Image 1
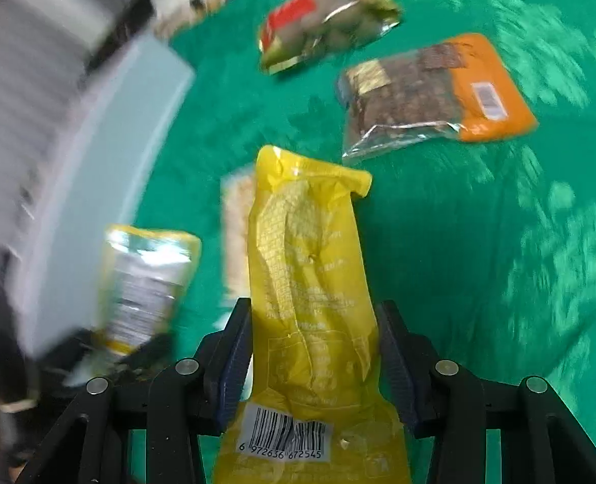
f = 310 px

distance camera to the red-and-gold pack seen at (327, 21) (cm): 18.5
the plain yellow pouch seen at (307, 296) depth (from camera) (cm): 11.0
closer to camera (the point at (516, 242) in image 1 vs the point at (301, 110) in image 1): point at (516, 242) in image 1
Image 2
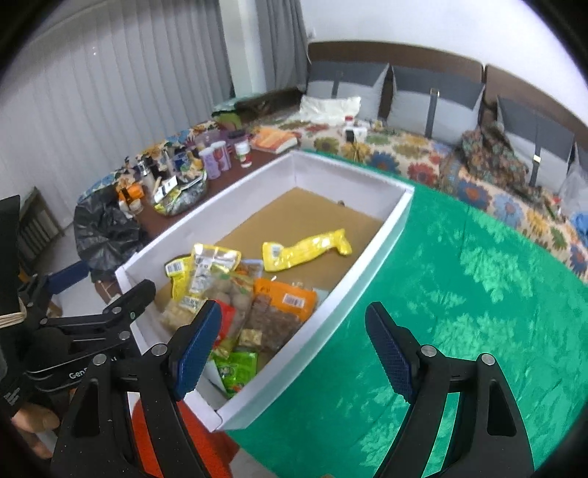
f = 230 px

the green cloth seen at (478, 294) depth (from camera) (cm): 30.1
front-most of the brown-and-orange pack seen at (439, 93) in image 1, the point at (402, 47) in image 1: brown-and-orange pack seen at (439, 93) in image 1
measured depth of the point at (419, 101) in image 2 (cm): 90.3
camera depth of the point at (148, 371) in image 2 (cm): 6.2
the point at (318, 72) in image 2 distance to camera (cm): 123.9
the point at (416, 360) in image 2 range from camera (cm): 7.1
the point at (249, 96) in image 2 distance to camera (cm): 135.9
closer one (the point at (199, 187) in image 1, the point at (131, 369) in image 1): point at (131, 369) in image 1
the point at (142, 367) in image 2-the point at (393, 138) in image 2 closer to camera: point at (142, 367) in image 2
